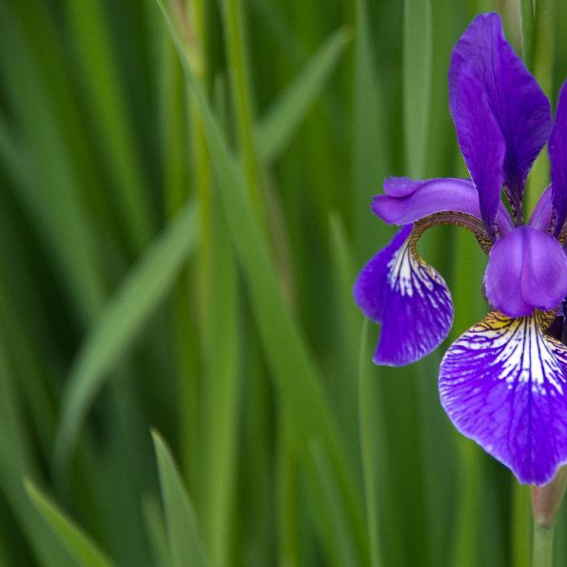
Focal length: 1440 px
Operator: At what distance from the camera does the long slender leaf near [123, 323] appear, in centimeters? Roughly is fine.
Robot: 41
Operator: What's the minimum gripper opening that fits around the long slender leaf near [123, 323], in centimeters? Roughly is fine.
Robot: 1
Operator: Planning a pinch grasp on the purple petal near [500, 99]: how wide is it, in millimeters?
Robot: 17
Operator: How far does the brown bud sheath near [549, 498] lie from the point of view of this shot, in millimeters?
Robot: 296
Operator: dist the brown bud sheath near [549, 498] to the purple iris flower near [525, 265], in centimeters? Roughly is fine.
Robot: 5
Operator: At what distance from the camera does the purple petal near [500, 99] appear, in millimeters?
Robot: 282
